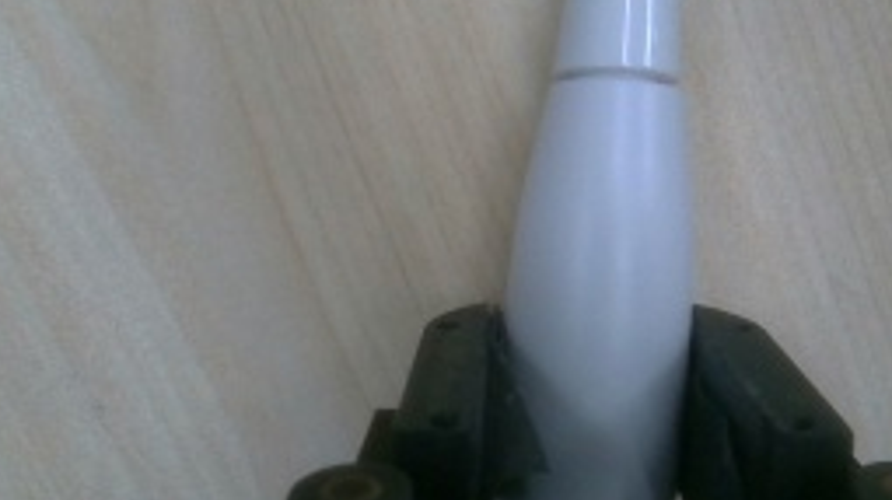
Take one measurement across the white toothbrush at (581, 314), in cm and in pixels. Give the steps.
True size ≈ 2.1 cm
Edges: (504, 310), (689, 321)
Size in the image = √((689 - 504)² + (321 - 310)²) = 185 px
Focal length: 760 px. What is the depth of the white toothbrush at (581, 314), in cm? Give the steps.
Depth = focal length × true size / size in the image = 760 × 2.1 / 185 = 8.6 cm
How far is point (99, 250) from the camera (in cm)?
11.3
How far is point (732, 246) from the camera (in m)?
0.117
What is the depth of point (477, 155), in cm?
11.3
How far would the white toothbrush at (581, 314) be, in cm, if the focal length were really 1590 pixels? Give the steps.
Depth = focal length × true size / size in the image = 1590 × 2.1 / 185 = 18.0 cm
